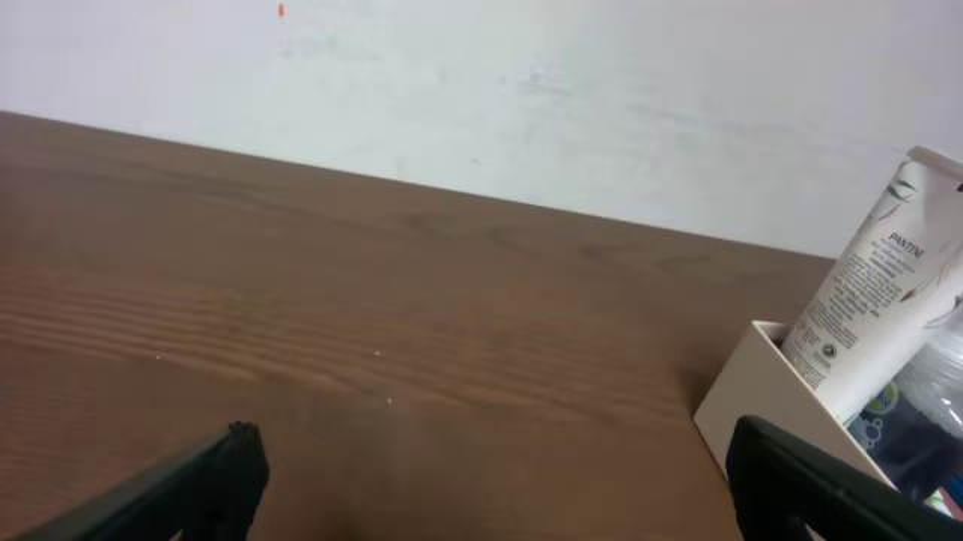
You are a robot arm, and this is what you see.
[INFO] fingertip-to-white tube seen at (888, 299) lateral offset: 196 millimetres right
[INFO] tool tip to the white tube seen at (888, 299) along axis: 135 millimetres
